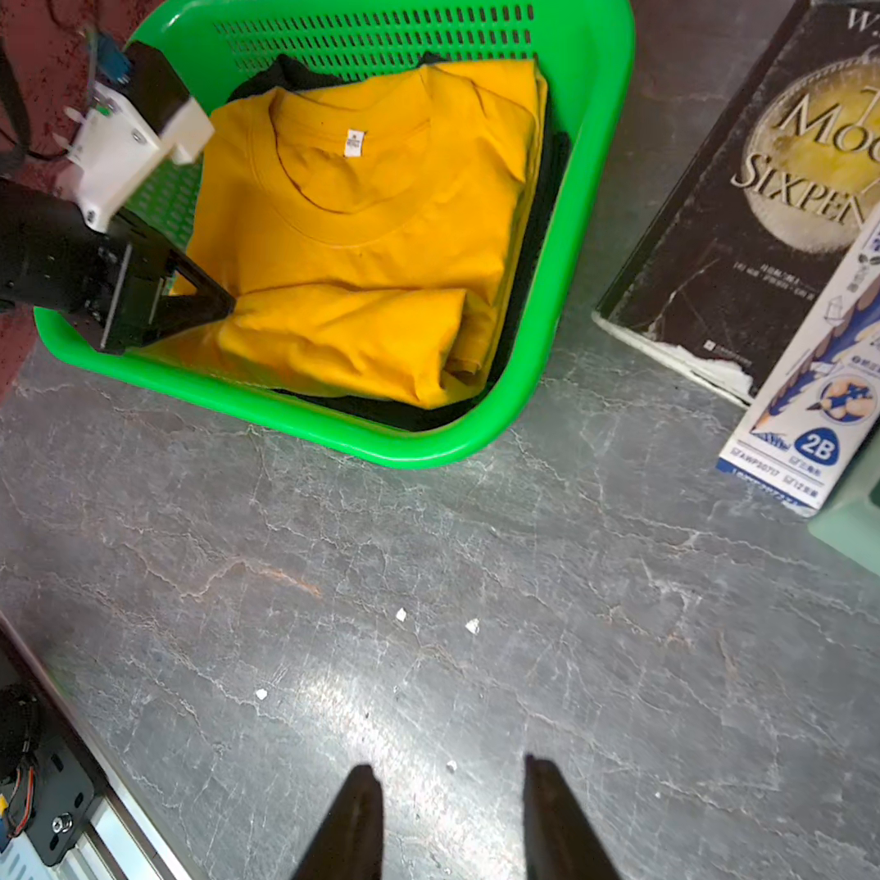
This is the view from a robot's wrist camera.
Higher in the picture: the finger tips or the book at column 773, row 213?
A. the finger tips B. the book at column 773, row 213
B
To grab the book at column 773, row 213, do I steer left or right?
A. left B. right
B
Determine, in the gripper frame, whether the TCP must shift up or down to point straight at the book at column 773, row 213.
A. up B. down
A
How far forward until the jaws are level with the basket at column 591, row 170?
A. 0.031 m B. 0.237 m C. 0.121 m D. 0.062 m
B
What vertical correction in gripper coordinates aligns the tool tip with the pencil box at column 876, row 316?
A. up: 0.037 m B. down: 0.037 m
A
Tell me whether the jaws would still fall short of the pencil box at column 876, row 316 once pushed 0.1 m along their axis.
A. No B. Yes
B
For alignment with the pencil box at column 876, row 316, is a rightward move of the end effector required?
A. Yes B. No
A
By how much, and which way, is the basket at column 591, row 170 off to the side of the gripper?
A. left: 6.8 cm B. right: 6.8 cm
B
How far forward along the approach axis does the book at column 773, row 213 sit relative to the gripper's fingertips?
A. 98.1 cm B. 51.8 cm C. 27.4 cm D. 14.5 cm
C
